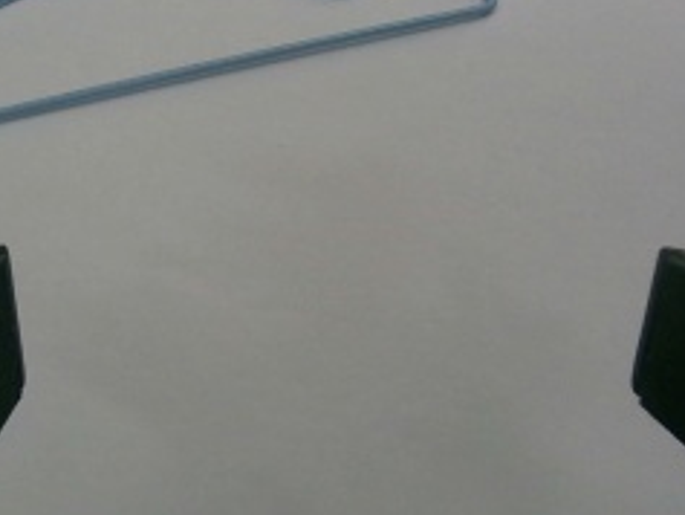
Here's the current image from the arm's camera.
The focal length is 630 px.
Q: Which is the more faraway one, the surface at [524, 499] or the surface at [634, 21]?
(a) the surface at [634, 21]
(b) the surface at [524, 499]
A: a
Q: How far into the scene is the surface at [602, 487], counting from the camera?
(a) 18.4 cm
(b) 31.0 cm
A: a
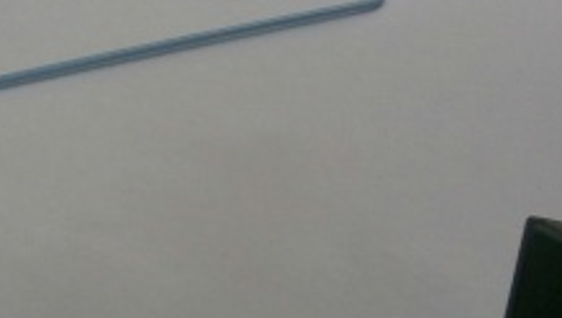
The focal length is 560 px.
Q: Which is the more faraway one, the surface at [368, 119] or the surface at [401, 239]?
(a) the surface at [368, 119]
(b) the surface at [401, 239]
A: a
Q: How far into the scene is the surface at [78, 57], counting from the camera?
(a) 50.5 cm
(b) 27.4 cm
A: b
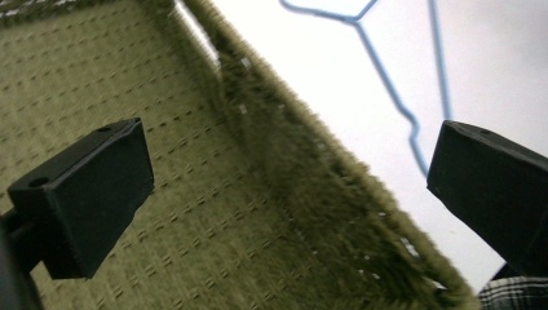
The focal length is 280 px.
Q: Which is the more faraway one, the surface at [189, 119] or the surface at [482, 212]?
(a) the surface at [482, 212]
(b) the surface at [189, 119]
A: b
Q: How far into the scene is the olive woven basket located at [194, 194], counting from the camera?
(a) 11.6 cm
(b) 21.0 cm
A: b
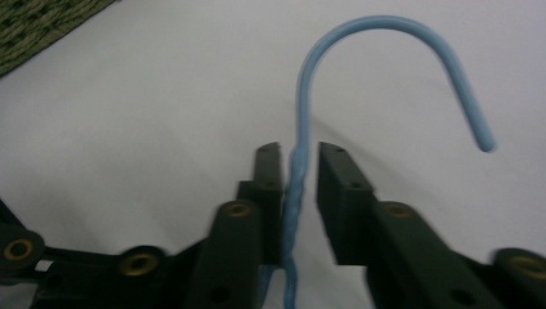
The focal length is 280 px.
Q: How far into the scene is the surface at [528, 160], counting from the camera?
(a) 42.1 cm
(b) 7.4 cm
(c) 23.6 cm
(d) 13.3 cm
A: d
